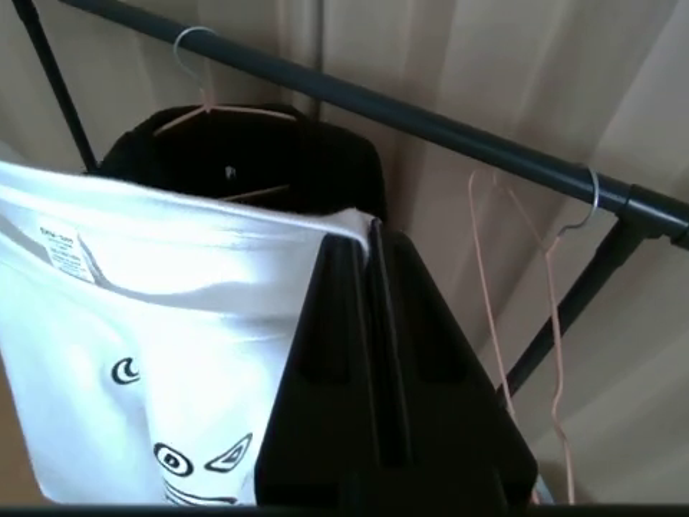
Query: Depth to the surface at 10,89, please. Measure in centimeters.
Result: 128.4 cm from the camera.
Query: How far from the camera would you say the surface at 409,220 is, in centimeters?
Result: Maybe 82.5 cm.
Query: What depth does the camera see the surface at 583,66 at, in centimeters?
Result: Estimated at 54.9 cm.
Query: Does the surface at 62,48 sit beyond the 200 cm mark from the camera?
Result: no
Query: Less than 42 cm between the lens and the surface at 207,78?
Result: no
